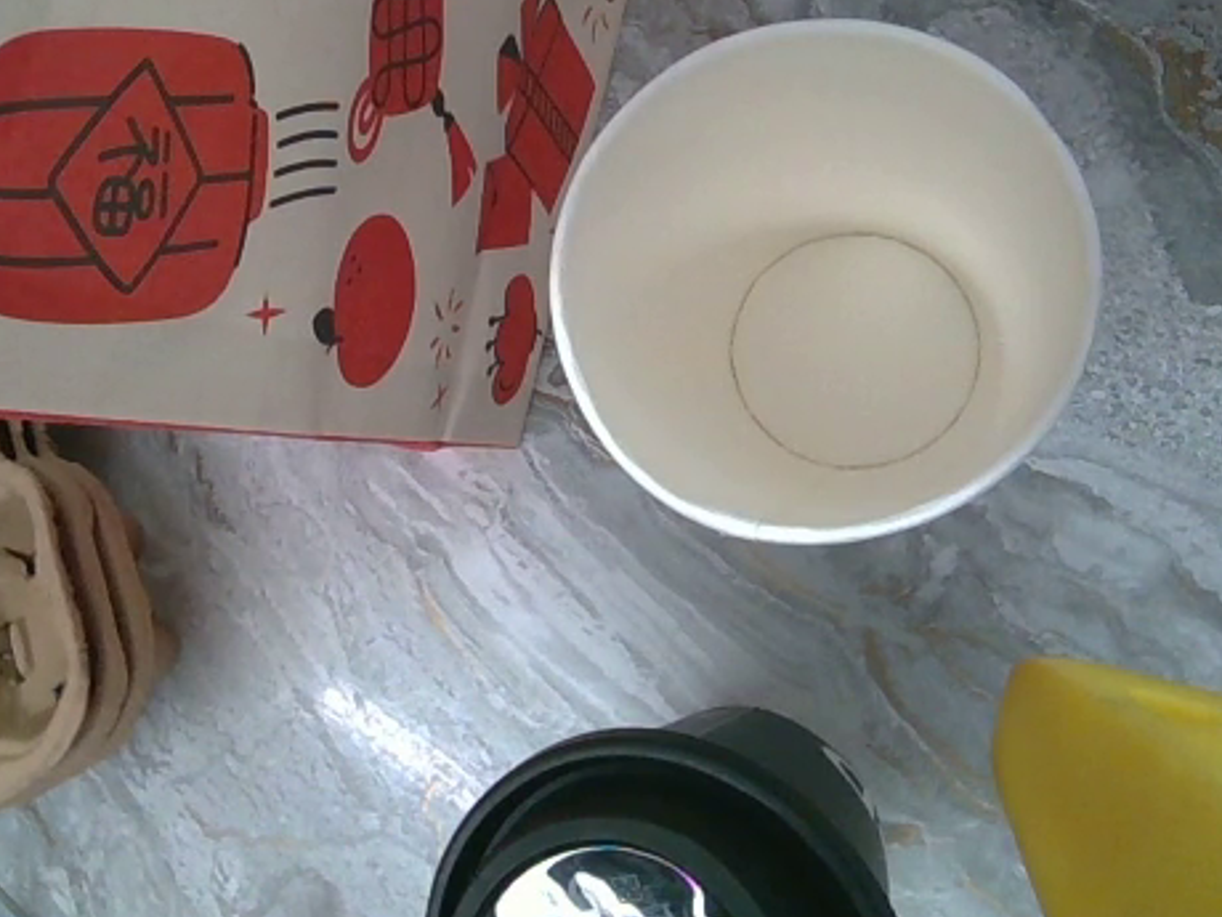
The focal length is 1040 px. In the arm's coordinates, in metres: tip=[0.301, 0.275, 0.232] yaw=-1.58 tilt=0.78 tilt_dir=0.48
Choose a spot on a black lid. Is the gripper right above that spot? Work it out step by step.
Black lid: pixel (673, 857)
Where the gripper would land: (817, 608)
Error right in the picture ≈ -0.010 m
Error up in the picture ≈ -0.034 m
Picture right, in the arm's axes = (cos(yaw), sin(yaw)) = (cos(-1.58), sin(-1.58)) = (-0.009, -1.000)
Picture up, in the arm's axes = (-sin(yaw), cos(yaw)) = (1.000, -0.009)
Move = error right × picture right + error up × picture up = -0.010 × (-0.009, -1.000) + (-0.034) × (1.000, -0.009) = (-0.034, 0.010) m
New position = tip + move = (0.301, 0.275) + (-0.034, 0.010) = (0.267, 0.285) m
Distance to move = √((-0.034)² + 0.010²) = 0.035 m
Lined up (within 0.02 m)? 0.035 ≥ 0.02, so no
